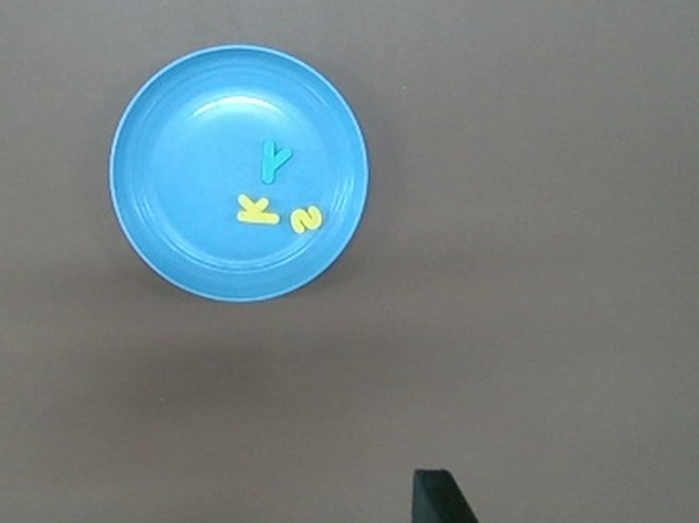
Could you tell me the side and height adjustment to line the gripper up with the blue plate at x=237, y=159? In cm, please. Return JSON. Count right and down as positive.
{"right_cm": 0.3, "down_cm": -6.6}
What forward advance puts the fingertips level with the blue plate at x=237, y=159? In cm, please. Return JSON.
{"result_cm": 41.9}
